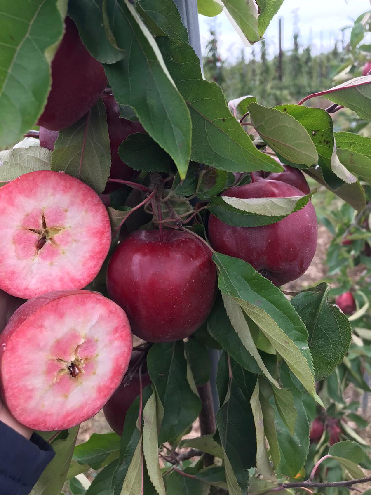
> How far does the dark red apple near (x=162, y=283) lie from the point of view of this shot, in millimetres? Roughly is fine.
~412 mm
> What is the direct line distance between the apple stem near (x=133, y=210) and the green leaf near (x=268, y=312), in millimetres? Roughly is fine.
~114 mm
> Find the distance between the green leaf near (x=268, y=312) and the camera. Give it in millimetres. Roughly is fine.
~392 mm
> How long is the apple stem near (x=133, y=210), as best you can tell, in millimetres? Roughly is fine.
~45 mm
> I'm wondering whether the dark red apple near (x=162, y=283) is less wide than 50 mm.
no
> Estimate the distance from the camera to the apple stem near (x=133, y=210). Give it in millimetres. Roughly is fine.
~428 mm
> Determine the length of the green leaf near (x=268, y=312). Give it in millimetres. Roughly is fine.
~106 mm
